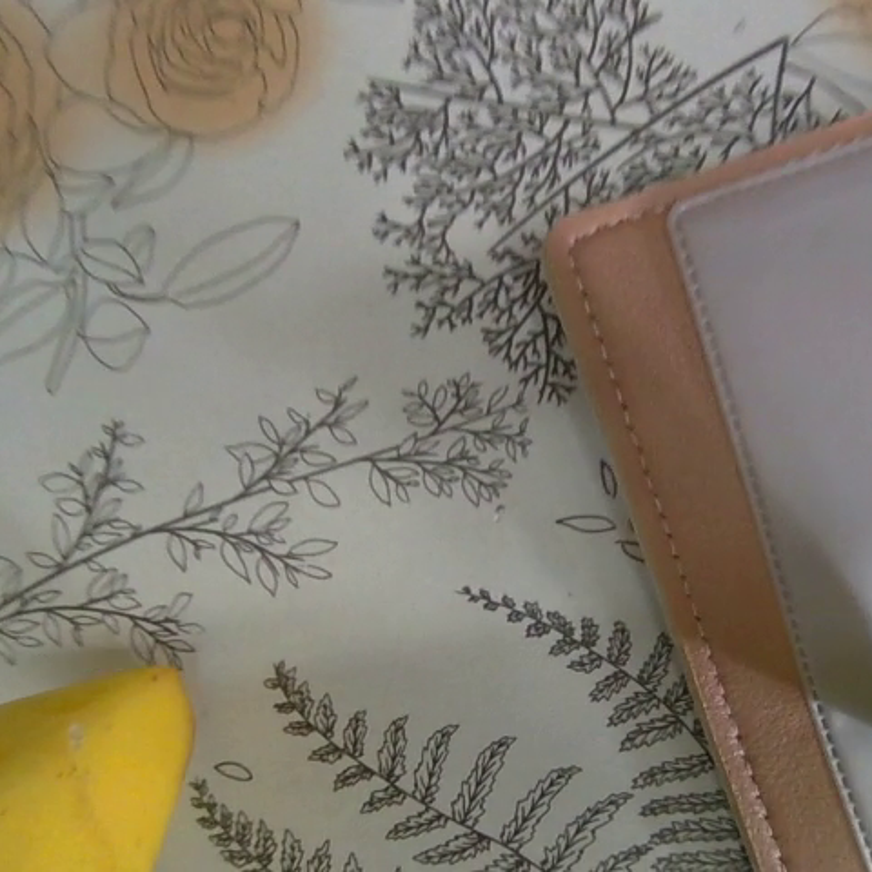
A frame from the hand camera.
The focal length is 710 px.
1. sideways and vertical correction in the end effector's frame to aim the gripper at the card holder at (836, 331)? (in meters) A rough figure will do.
0.04 m right / 0.04 m up
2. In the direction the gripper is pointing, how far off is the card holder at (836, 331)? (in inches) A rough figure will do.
roughly 1 in
